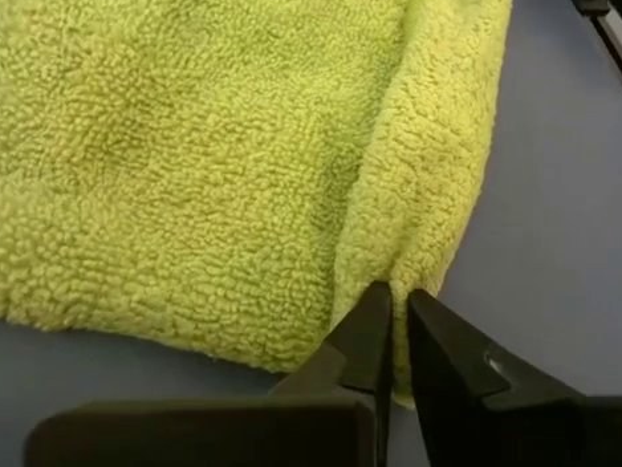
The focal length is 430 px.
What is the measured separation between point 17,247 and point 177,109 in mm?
46

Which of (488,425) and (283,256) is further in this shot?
(283,256)

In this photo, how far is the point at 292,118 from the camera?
0.116 metres

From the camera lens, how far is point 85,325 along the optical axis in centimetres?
8.9

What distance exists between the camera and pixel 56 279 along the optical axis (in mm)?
86

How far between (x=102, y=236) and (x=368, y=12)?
0.337 feet

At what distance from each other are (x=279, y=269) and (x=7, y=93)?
66 mm

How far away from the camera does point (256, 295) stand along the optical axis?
0.316 ft

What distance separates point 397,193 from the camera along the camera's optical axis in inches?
4.01

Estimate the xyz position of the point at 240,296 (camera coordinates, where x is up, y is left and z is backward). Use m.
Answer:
(-0.014, 0.015, -0.095)

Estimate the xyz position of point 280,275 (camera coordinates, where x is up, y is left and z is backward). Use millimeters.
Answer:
(-10, 7, -99)

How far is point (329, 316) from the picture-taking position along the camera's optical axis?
0.101 metres

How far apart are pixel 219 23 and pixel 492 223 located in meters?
0.100

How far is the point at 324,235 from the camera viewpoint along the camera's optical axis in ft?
0.348

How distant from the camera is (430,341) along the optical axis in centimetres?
7.6

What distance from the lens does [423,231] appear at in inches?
4.06

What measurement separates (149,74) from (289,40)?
4.1 cm

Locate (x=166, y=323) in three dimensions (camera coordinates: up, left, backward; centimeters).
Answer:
(-1.8, 2.9, -9.1)

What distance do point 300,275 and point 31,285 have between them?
5.2 cm

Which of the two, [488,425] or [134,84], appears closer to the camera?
[488,425]

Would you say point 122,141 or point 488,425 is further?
point 122,141
